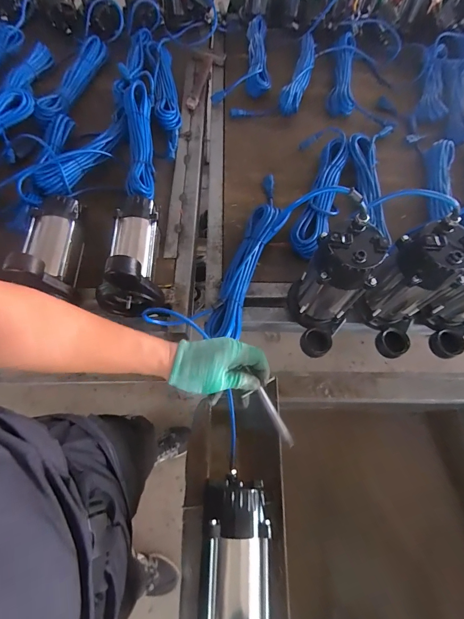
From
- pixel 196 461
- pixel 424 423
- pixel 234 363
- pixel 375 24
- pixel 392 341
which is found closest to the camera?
pixel 234 363

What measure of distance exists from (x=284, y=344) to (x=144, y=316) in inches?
38.23

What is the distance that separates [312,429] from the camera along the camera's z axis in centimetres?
78.7

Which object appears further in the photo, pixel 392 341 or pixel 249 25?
pixel 249 25

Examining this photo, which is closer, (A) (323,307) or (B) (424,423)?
(A) (323,307)

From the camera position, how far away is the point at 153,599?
41.65 inches

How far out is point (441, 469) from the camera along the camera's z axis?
64.3 cm

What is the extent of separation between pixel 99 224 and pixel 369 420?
0.77 metres

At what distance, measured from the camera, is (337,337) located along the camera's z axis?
4.838 feet

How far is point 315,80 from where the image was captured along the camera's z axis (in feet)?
3.21

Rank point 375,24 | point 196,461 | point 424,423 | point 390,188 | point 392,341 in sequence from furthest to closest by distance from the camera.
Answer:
1. point 375,24
2. point 390,188
3. point 424,423
4. point 392,341
5. point 196,461

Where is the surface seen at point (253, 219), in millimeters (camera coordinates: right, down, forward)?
(47, -201, 714)

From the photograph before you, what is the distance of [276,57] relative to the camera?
3.359 ft

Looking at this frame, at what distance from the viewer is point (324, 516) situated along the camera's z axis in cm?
71.0

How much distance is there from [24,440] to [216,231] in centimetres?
55.0

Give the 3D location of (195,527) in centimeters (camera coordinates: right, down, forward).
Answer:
(-5.8, 34.3, 50.4)

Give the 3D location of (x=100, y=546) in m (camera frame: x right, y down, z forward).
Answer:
(-0.138, 0.248, 0.336)

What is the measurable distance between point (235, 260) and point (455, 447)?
0.58m

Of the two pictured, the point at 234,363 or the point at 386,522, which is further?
the point at 386,522

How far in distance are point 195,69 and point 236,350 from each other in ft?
3.06

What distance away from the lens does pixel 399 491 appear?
673 millimetres

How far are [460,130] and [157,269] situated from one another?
2.892ft

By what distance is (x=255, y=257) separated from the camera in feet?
2.19
